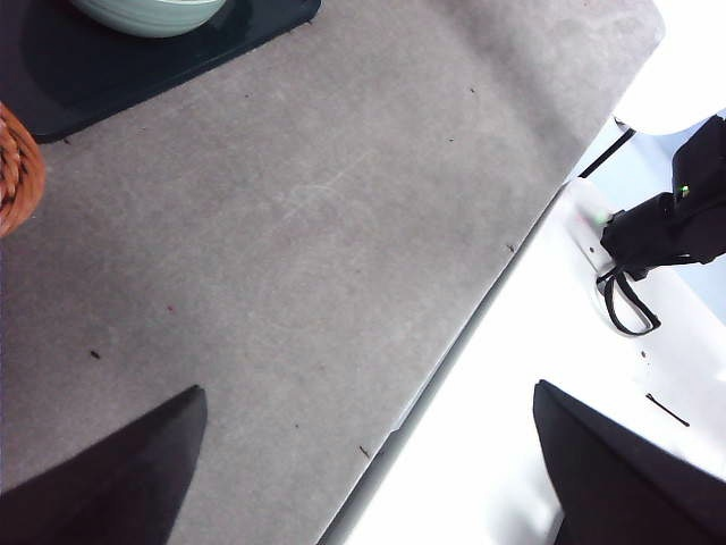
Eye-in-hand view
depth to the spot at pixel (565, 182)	52.2 centimetres
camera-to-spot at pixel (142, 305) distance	28.0 centimetres
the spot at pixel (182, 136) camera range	32.5 centimetres
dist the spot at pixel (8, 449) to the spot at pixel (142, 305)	8.7 centimetres
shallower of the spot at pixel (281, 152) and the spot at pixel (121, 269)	The spot at pixel (121, 269)
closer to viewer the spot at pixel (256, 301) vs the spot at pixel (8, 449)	The spot at pixel (8, 449)
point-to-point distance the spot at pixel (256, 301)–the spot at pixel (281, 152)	11.1 centimetres
